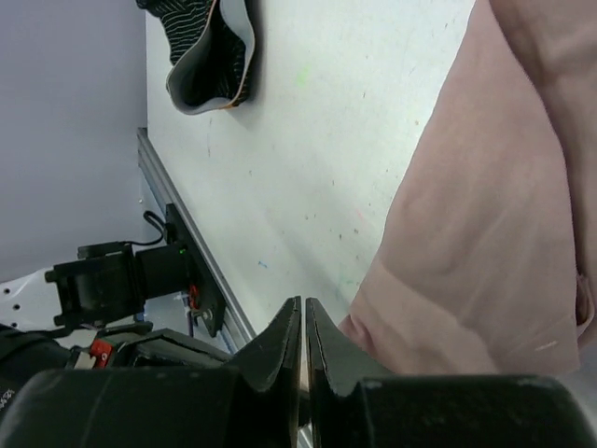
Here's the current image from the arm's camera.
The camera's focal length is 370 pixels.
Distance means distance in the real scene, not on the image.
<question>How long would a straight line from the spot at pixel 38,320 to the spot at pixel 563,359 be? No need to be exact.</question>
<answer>It's about 44cm.</answer>
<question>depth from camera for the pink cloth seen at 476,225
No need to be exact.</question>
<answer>Estimated at 14cm.</answer>
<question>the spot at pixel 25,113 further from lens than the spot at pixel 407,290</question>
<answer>Yep</answer>
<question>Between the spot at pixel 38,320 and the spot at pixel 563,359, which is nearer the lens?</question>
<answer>That would be the spot at pixel 563,359.</answer>
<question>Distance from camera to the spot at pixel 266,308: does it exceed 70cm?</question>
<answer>Nope</answer>
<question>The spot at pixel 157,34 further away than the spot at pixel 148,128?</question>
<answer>Nope</answer>
